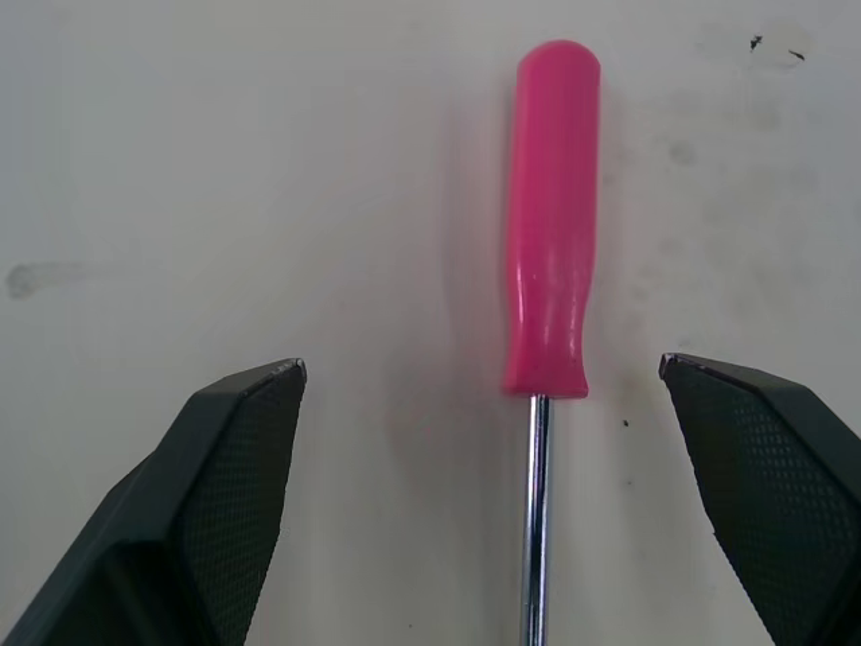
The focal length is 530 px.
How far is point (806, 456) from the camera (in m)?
0.064
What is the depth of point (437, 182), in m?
0.139
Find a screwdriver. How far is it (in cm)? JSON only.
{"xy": [550, 214], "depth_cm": 12.0}
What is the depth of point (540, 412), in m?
0.124
